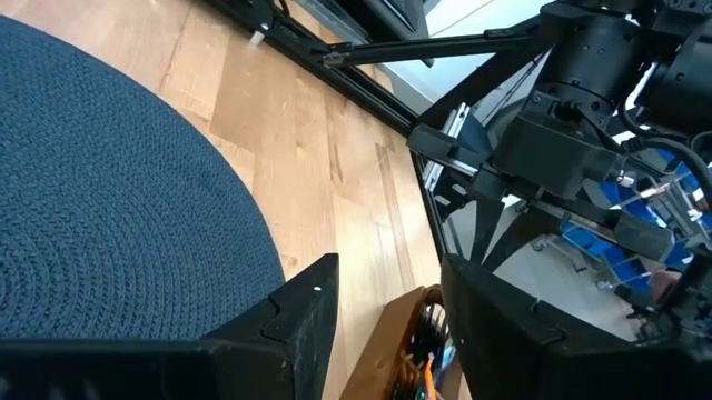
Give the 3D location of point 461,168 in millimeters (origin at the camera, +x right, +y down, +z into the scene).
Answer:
(79, -28, 279)

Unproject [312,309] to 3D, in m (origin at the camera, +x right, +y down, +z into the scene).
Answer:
(-0.009, 0.020, 0.068)

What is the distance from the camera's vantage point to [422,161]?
62.2 cm

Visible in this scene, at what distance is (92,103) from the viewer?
10.14 inches

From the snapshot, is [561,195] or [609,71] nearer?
[561,195]

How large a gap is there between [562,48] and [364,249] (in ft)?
0.839

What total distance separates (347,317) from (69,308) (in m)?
0.204

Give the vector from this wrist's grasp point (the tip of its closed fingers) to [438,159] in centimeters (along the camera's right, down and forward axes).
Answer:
(5.1, -5.4, 16.8)

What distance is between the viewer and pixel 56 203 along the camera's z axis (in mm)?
210

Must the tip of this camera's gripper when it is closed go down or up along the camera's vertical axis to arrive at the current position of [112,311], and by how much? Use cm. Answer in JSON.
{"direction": "down", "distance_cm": 4.2}

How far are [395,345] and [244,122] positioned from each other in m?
0.256

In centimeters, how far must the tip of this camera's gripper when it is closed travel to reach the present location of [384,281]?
29.1

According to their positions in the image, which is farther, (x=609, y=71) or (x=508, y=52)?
(x=508, y=52)

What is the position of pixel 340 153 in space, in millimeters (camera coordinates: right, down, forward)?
(-24, -65, 465)

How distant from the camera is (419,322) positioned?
0.997ft

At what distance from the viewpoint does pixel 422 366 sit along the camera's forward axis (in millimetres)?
264

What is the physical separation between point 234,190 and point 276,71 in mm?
216

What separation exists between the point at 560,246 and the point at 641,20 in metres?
4.340

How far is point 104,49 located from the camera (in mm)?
291

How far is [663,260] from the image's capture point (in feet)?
0.719

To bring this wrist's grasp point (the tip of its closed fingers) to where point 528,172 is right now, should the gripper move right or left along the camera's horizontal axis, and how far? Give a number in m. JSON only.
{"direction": "right", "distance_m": 0.088}

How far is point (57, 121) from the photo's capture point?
0.234 meters

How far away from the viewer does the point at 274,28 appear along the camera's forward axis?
0.467 meters

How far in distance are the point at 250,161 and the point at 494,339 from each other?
306 mm

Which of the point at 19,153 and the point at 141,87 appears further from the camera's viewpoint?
the point at 141,87

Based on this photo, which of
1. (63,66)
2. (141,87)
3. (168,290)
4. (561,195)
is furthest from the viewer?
(141,87)

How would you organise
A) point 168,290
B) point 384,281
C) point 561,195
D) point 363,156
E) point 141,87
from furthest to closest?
point 363,156, point 384,281, point 141,87, point 168,290, point 561,195
